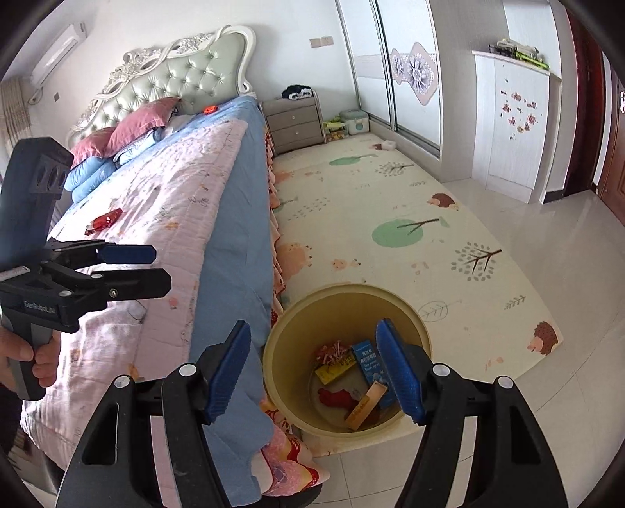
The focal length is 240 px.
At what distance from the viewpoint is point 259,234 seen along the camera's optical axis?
0.594 m

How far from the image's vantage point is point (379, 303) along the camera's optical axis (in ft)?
1.460

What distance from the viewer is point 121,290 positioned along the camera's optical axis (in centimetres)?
10.3

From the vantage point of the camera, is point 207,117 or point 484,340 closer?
point 484,340

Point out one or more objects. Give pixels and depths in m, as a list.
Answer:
- red wrapper (336,397): 0.533 m
- bin (336,309): 0.496 m
- yellow packet (336,371): 0.565 m

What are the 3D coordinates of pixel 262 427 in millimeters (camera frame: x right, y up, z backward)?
(-57, -192, -229)

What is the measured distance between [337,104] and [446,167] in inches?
51.12

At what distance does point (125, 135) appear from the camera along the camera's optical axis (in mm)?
1162

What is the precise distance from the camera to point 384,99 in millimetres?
1366

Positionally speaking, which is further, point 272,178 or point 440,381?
point 272,178

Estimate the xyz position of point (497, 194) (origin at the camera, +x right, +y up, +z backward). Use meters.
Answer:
(0.996, 0.366, -0.959)

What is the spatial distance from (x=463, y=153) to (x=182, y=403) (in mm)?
1404

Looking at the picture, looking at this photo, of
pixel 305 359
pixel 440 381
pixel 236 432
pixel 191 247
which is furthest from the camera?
pixel 305 359

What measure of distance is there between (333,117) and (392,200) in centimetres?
135.6

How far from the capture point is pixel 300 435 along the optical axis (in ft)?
1.629

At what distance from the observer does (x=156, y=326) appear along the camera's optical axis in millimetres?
172

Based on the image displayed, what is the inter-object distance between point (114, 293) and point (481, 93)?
4.519 ft

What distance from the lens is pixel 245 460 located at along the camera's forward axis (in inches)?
6.91
